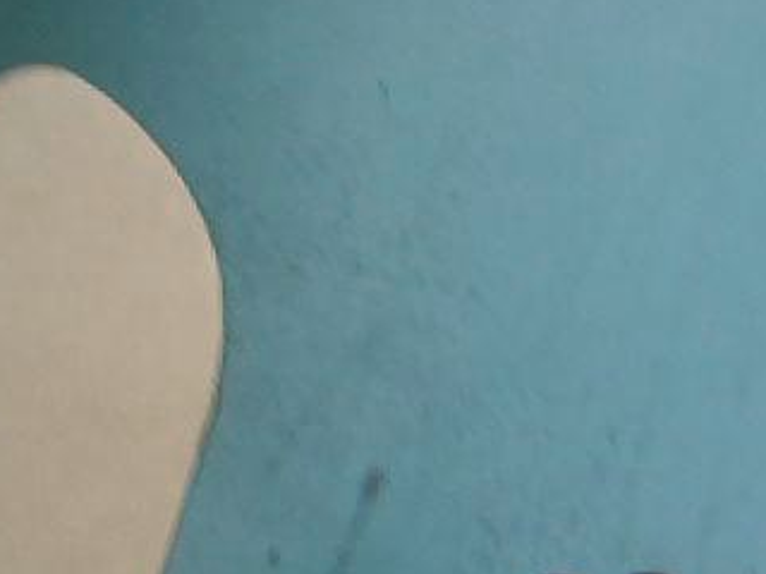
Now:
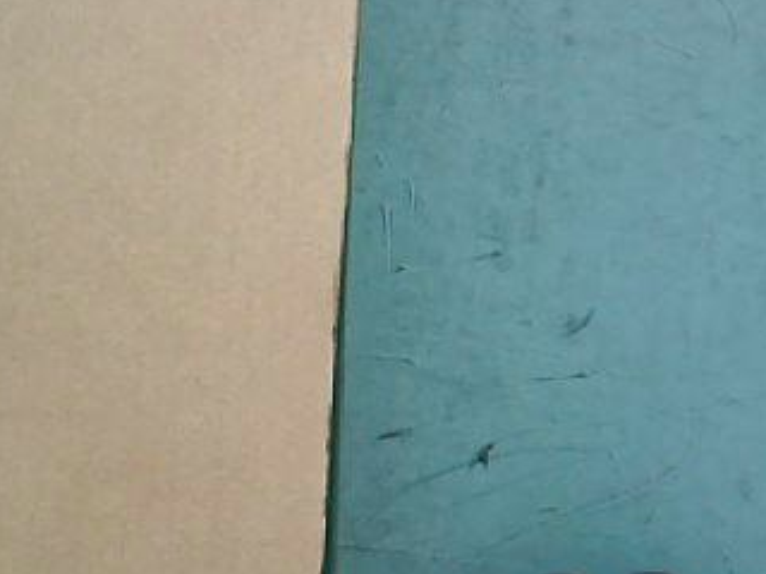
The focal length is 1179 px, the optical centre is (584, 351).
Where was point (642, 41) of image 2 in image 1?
out of view
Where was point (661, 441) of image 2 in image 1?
out of view
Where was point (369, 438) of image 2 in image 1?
out of view
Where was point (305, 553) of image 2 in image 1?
out of view
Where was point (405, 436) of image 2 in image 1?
out of view
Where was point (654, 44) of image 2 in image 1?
out of view
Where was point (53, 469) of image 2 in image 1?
out of view
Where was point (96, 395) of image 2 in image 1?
out of view
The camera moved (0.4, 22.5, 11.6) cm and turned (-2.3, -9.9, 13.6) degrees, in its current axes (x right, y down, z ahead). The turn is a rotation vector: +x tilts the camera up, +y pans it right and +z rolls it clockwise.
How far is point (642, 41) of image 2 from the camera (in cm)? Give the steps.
Same point in image 1: out of view, so can't triangulate
Estimated depth ≈ 25.3 cm
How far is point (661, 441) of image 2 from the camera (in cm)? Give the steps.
Same point in image 1: out of view, so can't triangulate
Estimated depth ≈ 23.4 cm
